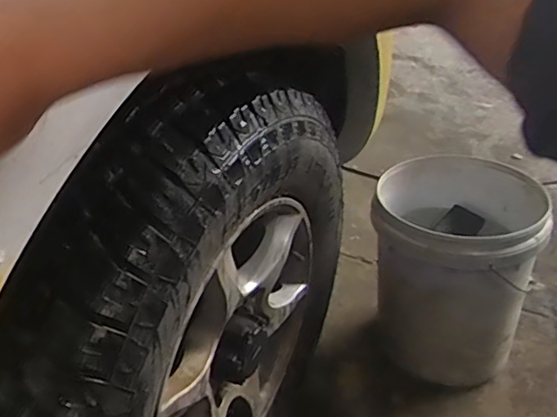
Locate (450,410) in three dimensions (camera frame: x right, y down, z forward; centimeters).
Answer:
(33.7, 39.6, 114.3)

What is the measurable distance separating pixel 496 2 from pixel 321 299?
2.771 feet

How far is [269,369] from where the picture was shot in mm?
1002

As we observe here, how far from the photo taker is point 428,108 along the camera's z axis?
2.289m

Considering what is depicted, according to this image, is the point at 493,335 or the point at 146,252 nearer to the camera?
the point at 146,252

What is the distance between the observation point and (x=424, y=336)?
43.44 inches

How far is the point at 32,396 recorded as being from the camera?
1.564 feet

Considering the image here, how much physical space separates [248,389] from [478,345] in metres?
0.463

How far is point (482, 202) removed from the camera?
121.9cm

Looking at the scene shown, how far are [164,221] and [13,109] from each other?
25.1 centimetres

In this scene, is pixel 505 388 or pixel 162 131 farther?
pixel 505 388

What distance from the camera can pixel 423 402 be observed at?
1.151 metres

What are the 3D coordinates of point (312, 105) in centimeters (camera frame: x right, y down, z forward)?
(4.5, -13.9, 78.4)

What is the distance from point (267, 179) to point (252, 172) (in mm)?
43

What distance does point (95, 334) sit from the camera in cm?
48.5

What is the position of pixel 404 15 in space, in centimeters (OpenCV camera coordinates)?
(7.0, -10.8, 32.4)

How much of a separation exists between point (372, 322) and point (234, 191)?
856mm

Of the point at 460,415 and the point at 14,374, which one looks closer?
the point at 14,374

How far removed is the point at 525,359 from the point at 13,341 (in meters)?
1.075

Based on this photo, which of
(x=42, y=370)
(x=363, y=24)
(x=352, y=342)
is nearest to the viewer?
(x=363, y=24)

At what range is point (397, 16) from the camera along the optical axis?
1.073 feet

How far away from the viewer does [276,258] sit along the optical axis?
0.839 metres

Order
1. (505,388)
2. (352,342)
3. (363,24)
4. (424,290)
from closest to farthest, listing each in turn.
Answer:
1. (363,24)
2. (424,290)
3. (505,388)
4. (352,342)
